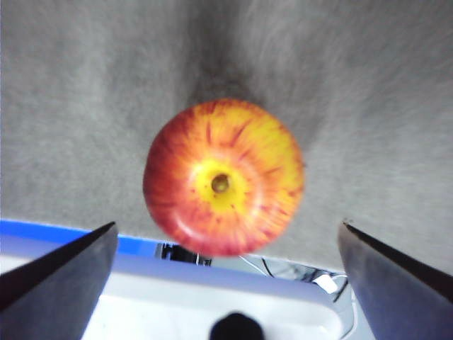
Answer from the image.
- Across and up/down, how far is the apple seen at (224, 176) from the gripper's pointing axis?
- Left by 0.3cm; up by 2.2cm
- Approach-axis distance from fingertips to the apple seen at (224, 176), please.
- Approx. 0.5cm
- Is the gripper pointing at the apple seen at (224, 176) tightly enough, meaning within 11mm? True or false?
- False
